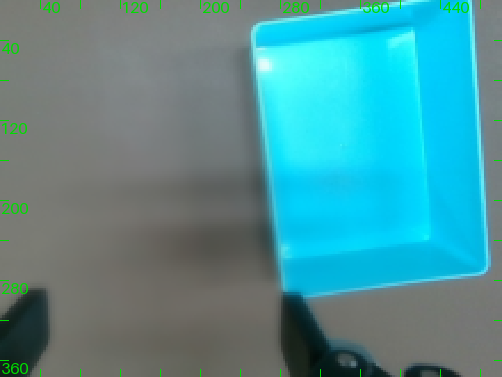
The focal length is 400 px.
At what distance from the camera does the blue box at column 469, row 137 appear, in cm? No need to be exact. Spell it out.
forty-six centimetres
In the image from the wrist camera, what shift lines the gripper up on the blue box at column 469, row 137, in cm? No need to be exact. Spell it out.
thirty-three centimetres to the right, five centimetres up
